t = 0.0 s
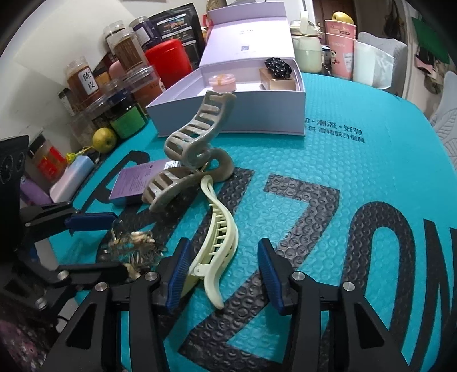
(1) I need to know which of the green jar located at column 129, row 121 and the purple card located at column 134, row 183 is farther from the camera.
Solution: The green jar
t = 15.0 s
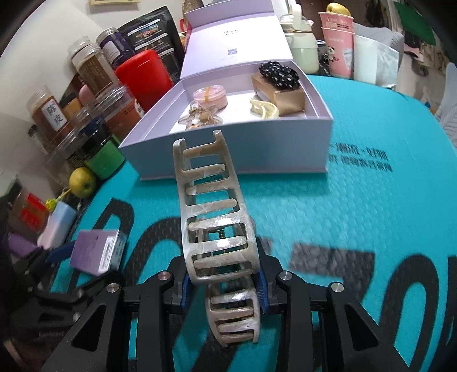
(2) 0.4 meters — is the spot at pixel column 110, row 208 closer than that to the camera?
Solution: Yes
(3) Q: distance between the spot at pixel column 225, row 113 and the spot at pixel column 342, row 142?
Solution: 0.178 meters
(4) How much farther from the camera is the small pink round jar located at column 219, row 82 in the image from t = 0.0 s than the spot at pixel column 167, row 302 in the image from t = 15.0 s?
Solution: 0.224 meters
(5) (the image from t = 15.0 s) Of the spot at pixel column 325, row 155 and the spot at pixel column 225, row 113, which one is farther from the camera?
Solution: The spot at pixel column 225, row 113
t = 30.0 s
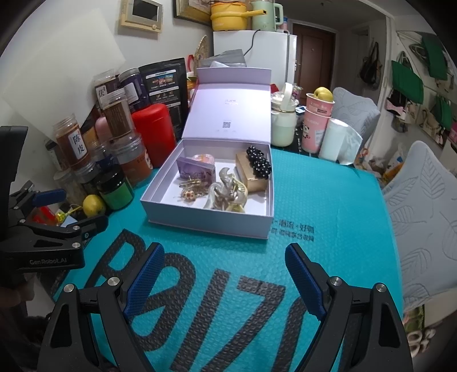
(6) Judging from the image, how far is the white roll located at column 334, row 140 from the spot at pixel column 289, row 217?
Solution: 0.288 meters
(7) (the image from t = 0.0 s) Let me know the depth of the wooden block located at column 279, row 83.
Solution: 0.231 meters
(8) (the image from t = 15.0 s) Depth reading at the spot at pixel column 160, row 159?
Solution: 0.177 meters
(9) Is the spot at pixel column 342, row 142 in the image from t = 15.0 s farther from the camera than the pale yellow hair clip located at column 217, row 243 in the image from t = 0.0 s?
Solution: Yes
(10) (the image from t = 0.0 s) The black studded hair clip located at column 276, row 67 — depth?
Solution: 0.215 meters
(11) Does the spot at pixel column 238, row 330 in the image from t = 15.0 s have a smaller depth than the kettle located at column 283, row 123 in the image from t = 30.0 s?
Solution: Yes
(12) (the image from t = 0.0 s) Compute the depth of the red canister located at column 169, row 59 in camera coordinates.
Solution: 0.295 meters
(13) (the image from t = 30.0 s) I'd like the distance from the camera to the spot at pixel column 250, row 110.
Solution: 0.423 meters
